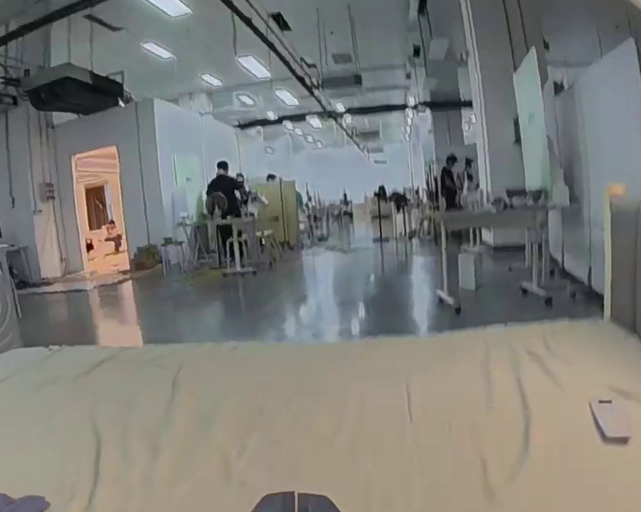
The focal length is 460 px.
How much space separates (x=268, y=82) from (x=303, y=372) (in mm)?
7860

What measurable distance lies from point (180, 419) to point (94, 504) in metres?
0.274

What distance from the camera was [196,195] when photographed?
7.849 meters

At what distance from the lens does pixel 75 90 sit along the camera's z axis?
6.503 m

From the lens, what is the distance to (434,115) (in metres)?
7.546

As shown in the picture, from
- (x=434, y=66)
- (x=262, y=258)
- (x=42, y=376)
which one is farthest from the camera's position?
(x=434, y=66)

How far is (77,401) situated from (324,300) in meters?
3.221

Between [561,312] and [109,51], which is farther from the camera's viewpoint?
[109,51]

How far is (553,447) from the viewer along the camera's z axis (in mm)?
568

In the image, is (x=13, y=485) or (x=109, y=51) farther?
(x=109, y=51)

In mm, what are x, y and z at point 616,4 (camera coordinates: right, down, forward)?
(5154, -4520, 6154)

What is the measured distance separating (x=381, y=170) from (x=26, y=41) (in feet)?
22.041

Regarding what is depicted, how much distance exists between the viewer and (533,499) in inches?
18.30

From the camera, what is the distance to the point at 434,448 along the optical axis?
61.7 centimetres

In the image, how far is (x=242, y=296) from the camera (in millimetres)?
4536

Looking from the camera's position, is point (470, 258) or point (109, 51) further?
point (109, 51)

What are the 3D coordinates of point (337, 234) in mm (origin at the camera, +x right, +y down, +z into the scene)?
(283, -366, 7624)

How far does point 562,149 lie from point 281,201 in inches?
182.15

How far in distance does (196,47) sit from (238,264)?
4.439 meters

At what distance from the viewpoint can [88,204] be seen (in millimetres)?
7624

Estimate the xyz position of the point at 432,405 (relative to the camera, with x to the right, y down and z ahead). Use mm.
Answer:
(201, 263, 764)

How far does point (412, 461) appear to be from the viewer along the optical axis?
1.933 feet

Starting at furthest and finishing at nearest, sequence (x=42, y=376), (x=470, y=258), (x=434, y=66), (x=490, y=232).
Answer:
1. (x=434, y=66)
2. (x=490, y=232)
3. (x=470, y=258)
4. (x=42, y=376)
